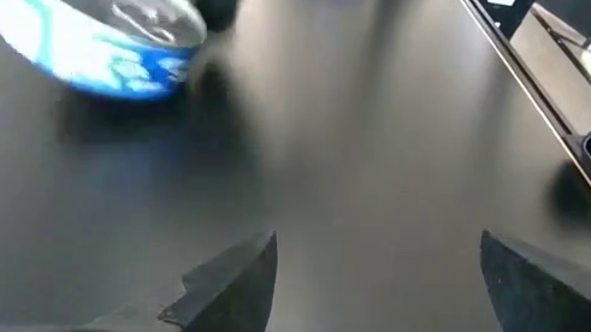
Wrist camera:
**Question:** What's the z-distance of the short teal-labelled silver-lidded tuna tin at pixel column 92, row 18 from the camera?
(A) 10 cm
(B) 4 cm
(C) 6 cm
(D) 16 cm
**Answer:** D

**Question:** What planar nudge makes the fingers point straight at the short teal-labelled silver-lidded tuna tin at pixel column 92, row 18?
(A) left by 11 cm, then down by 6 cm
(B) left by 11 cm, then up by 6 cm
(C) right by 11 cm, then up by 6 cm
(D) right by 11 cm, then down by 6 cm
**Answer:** B

